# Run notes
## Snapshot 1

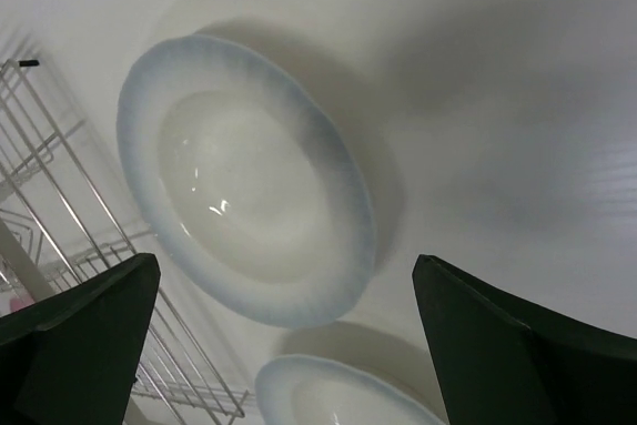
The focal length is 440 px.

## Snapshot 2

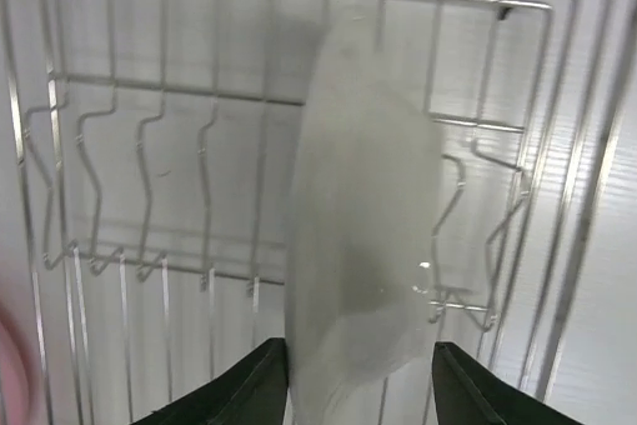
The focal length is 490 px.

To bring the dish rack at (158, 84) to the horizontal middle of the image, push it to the right.
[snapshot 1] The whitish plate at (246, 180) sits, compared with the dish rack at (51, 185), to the right in the photo.
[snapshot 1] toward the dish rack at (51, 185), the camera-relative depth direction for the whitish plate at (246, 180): farther
